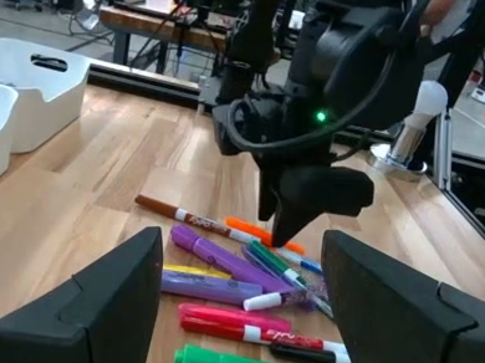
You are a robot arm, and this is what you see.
To line the gripper up with the red marker @ (249, 333) in its own frame, it must move 5.8 inches down.
With the gripper as reference, the purple marker @ (202, 246) sits to the left.
For the fingertips to be even with the red marker @ (249, 333), the arm must advance 5.4 inches.
The approach-axis offset between the TCP and the purple marker @ (202, 246) is 8.8 inches.
